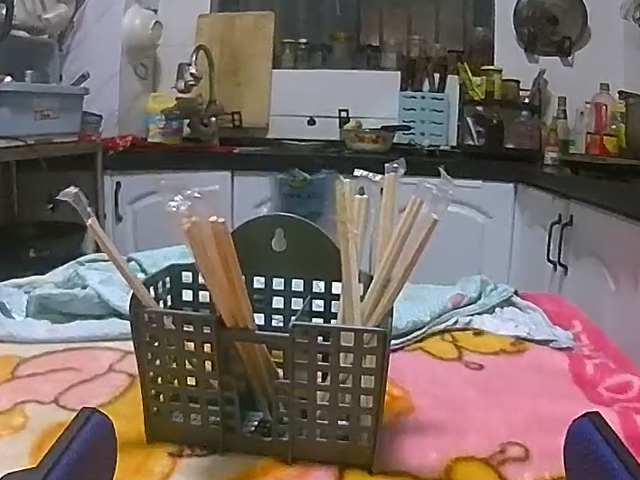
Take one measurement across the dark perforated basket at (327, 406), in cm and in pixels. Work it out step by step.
Real size ≈ 17.3 cm
Edges: (249, 453), (270, 216)
Size in the image = √((270 − 249)² + (453 − 216)²) = 238 px
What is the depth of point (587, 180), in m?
0.93
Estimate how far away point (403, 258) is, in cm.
39.3
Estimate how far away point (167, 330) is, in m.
0.36
